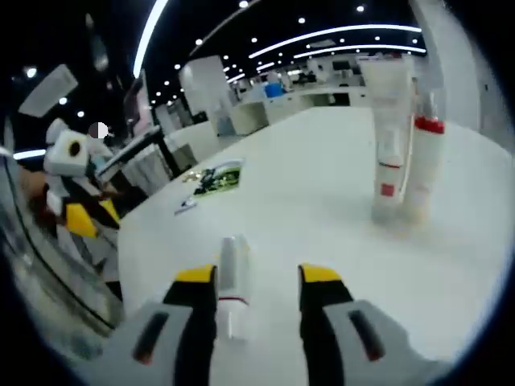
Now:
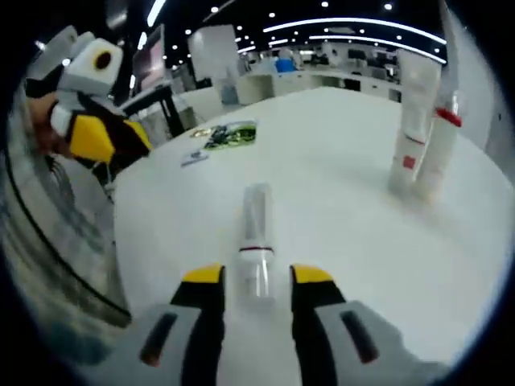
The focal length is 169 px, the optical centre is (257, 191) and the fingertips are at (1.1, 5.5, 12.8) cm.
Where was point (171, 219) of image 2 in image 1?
[166, 267]
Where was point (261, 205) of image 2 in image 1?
[233, 260]
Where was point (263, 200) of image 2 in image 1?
[235, 255]
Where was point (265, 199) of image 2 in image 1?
[237, 255]
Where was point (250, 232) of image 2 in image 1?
[225, 283]
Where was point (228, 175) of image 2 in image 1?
[213, 224]
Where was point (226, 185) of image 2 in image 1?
[213, 233]
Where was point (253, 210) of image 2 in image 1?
[228, 263]
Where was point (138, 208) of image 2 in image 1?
[138, 257]
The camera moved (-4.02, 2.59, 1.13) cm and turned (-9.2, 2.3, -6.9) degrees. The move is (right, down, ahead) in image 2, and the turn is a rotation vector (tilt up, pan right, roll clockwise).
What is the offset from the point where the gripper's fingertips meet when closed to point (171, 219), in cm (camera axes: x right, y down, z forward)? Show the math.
In image 1: (166, 267)
Lens distortion: too large to triangulate
Estimated depth ≈ 20.2 cm
Right of the camera ≈ -11.4 cm
Down from the camera ≈ 3.6 cm
From the fingertips = (right, down, depth) - fingertips = (-11.4, 3.6, 20.2) - (1.1, 5.5, 12.8) = (-12.5, -1.9, 7.4) cm
Would the fingertips close on that exact spot? no
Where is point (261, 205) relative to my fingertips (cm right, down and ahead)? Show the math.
In image 1: (233, 260)
Lens distortion: small
Without the rotation = (233, 260) rotated by (9.2, -2.3, 6.9) degrees = (221, 227)
Disparity in x = 221 - 261 = -40 px
Pixels from centre = 221 - 257 = -36 px
Depth = (focal length * move right - pixels from centre * move ahead) / disparity = (169 * (-4.02) - (-36) * 1.13) / (-40) = (-679.38 - (-40.68)) / (-40) = -638.7 / (-40) = 16.0 cm
Right of the camera = (x - centre x) * depth / focal length = (261 - 257) * 16.0 / 169 = 0.4 cm
Down from the camera = (y - centre y) * depth / focal length = (205 - 191) * 16.0 / 169 = 1.3 cm
From the fingertips = (right, down, depth) - fingertips = (0.4, 1.3, 16.0) - (1.1, 5.5, 12.8) = (-0.7, -4.2, 3.2) cm
Would the fingertips close on that exact spot? no
